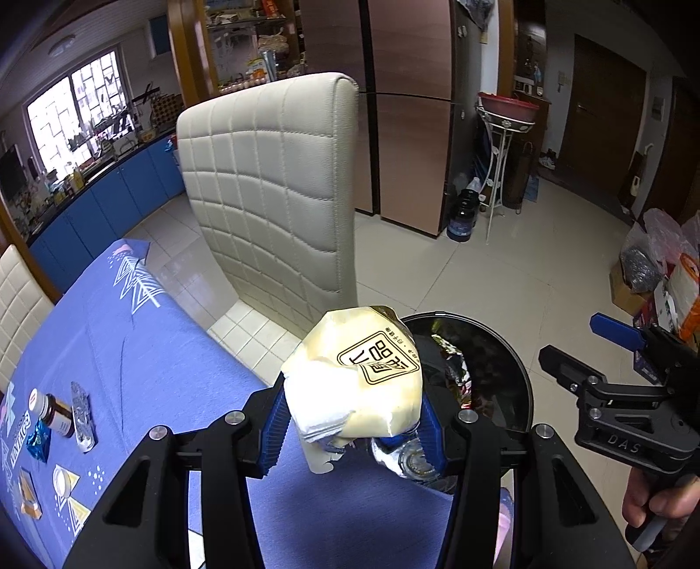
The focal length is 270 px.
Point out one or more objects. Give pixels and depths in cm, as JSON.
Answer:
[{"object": "crumpled cream wrapper", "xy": [359, 377], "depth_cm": 8.5}]

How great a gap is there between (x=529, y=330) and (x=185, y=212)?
2809 millimetres

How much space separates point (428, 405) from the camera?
0.082 meters

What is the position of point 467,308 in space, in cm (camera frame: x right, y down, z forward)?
(53.8, 5.0, 115.4)

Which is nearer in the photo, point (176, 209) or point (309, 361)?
point (309, 361)

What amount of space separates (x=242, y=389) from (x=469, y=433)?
0.197m

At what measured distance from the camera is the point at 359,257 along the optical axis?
56.14 inches

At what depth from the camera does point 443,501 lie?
14.5 cm

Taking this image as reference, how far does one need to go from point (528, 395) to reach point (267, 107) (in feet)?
1.408

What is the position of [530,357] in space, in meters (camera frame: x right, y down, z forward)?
(0.786, 0.260, 0.959)

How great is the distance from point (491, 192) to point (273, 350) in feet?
5.054

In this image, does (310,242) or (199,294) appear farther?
(199,294)

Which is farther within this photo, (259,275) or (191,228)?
(191,228)

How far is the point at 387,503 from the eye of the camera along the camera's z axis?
0.144 m

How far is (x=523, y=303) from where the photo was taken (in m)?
1.144

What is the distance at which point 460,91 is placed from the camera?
0.896m

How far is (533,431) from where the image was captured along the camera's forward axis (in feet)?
0.199

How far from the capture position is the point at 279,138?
0.794 ft
